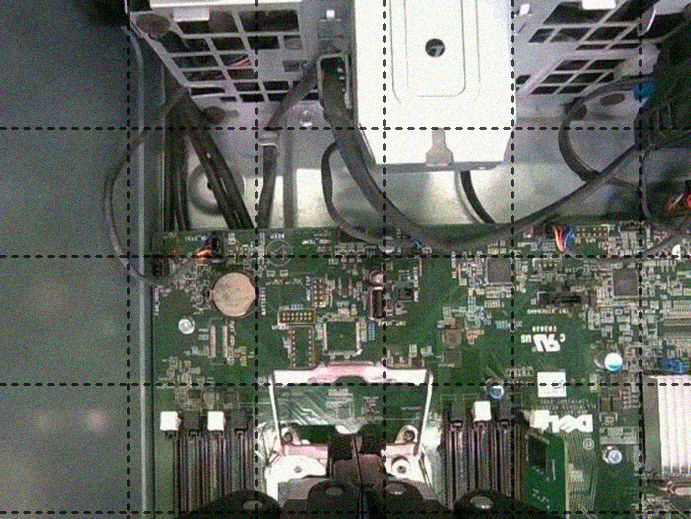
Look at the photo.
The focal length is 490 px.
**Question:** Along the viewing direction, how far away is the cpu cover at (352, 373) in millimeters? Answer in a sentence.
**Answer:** From where the picture was taken, the cpu cover at (352, 373) is about 226 millimeters away.

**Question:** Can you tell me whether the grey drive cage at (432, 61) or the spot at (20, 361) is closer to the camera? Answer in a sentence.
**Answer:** Of the grey drive cage at (432, 61) and the spot at (20, 361), the lower depth value goes to the spot at (20, 361).

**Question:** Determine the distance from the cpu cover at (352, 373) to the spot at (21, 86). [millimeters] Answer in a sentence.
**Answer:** A string stretched from the cpu cover at (352, 373) to the spot at (21, 86) would measure 166 millimeters.

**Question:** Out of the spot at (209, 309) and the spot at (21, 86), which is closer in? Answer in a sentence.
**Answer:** Comparing the spot at (209, 309) with the spot at (21, 86), the nearer to the camera is the spot at (21, 86).

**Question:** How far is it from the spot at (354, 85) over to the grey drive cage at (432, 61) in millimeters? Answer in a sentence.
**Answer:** A straight line from the spot at (354, 85) to the grey drive cage at (432, 61) would be 25 millimeters long.

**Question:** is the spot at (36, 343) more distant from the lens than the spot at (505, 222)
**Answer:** no

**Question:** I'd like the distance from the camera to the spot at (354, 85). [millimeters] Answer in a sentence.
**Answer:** The camera's distance to the spot at (354, 85) comes out to 155 millimeters.

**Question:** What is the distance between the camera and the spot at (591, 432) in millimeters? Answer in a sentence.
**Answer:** The depth of the spot at (591, 432) is 228 millimeters.

